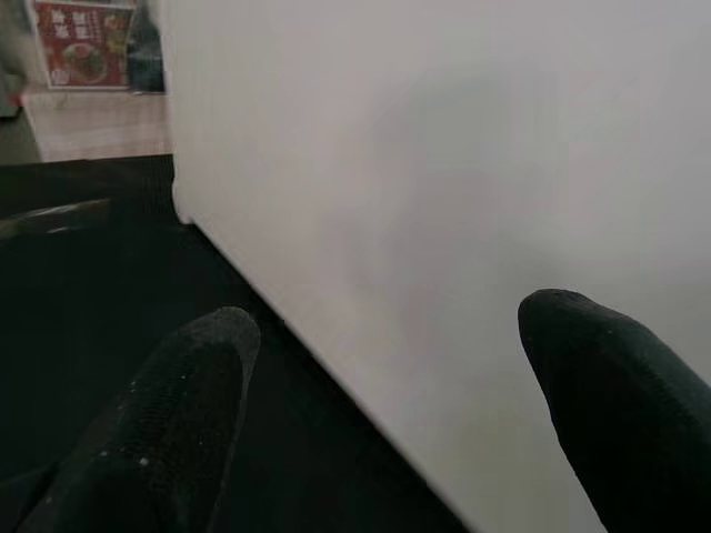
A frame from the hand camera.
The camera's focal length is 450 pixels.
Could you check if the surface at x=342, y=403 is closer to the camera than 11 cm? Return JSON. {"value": false}
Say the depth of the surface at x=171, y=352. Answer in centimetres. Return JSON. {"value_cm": 7.4}
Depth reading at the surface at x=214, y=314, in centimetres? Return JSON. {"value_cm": 9.1}
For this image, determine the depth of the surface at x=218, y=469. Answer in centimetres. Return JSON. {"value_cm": 7.1}
